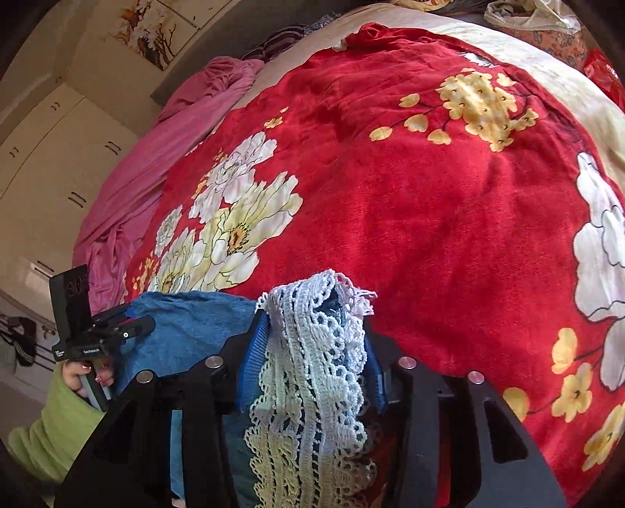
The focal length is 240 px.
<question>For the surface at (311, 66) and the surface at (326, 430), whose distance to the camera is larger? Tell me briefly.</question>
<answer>The surface at (311, 66), it's more distant.</answer>
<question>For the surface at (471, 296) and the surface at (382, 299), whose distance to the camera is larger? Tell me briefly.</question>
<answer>The surface at (382, 299), it's more distant.</answer>
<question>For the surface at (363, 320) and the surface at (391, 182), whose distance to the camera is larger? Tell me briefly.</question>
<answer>The surface at (391, 182), it's more distant.</answer>
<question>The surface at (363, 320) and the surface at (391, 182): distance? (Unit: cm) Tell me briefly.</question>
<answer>It comes to 8.1 cm.</answer>
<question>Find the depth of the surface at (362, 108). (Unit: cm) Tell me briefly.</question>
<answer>17.9 cm from the camera.</answer>
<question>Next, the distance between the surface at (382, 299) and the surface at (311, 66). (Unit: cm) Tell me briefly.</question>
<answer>Estimated: 50.8 cm.</answer>
